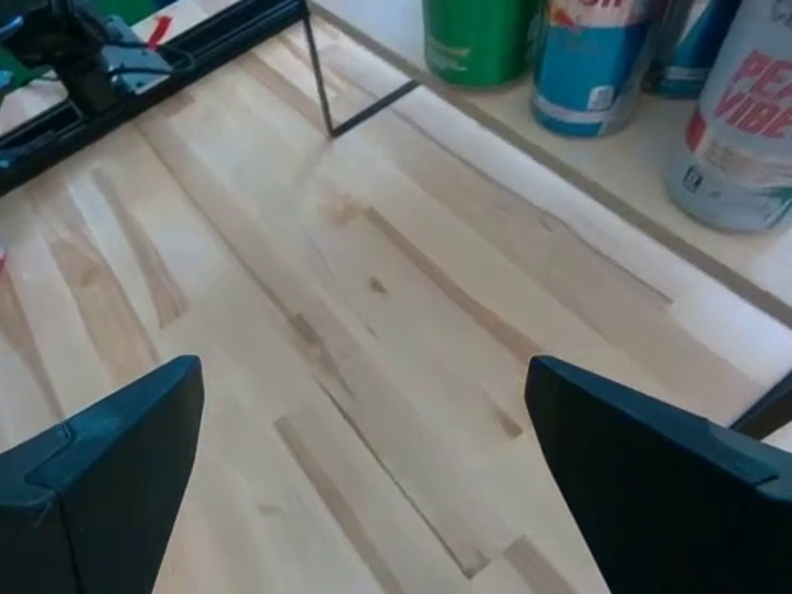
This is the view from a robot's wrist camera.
- Are both of these false from the camera's view: 'the blue can at x=672, y=76 is left of the gripper' and 'the gripper is right of the blue can at x=672, y=76'?
- yes
- If the green can at x=482, y=32 is the target, is a rightward correction in the camera view the wrong move?
- no
- Printed on a clear overhead transparency and flipped over, which side of the blue can at x=672, y=76 would the green can at x=482, y=32 show up on, right or left?
- right
